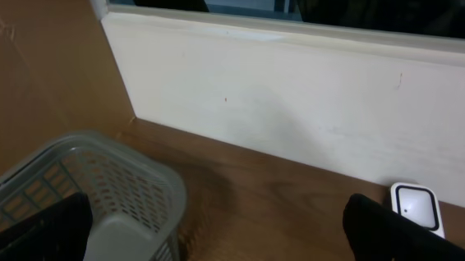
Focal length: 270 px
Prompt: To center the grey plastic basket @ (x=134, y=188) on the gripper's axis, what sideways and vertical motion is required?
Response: Left: 154 mm and down: 275 mm.

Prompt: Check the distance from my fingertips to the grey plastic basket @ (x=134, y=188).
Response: About 448 mm.

